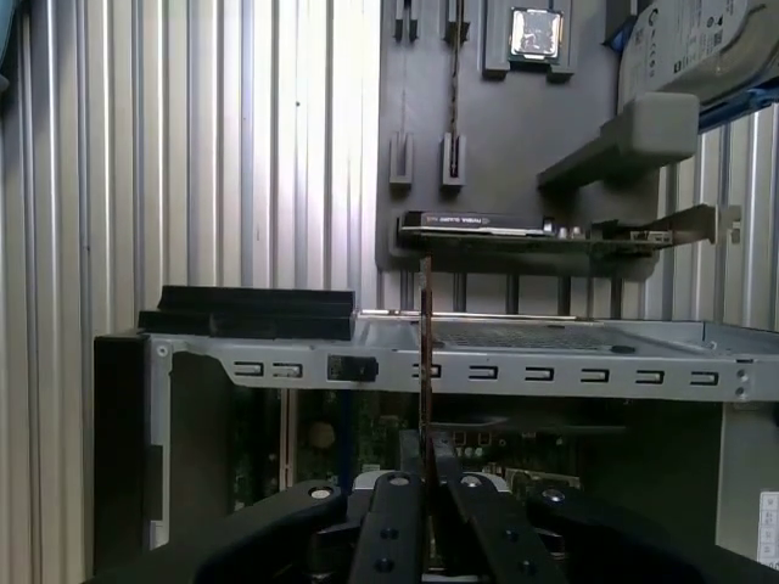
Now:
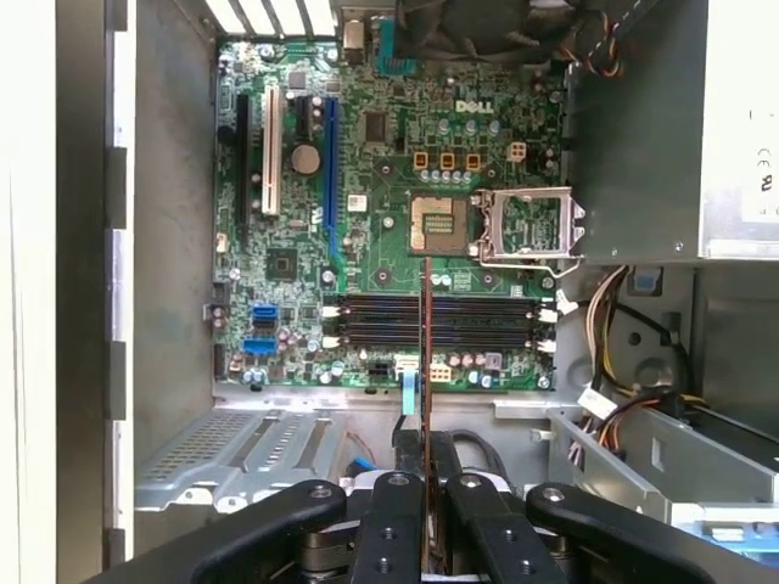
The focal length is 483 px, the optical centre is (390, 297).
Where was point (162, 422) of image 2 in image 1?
out of view
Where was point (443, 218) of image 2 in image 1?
hidden
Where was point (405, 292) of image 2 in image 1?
hidden
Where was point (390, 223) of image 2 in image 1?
hidden
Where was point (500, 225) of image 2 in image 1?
hidden
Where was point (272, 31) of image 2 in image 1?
hidden
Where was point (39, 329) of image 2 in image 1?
out of view
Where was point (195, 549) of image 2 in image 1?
on the gripper
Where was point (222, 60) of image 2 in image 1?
hidden
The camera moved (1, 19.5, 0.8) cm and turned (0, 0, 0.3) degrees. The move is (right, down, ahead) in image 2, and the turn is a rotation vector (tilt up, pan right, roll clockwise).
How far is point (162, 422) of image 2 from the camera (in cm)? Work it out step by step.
In image 1: out of view, so can't triangulate
Estimated depth ≈ 27.4 cm
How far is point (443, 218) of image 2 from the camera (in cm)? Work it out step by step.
In image 1: hidden, so can't triangulate
Estimated depth ≈ 34.2 cm
